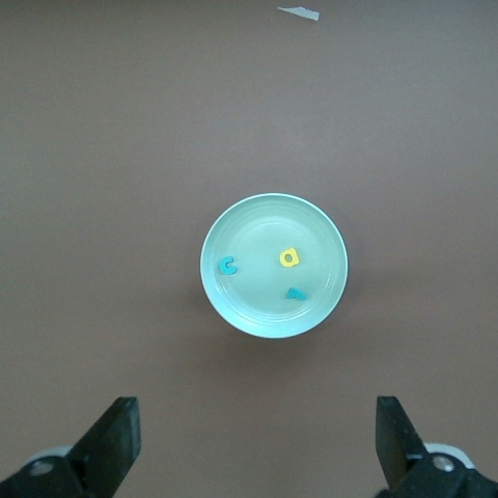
true width of the green plate seen at (x=273, y=293) = 0.196 metres
